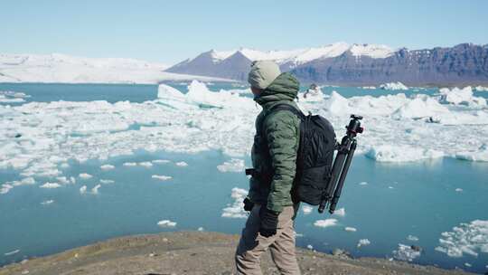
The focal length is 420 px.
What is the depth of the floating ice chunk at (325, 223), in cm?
715.4
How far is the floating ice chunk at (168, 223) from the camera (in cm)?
704.3
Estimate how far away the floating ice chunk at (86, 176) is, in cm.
993.4
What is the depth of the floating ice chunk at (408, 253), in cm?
596.1
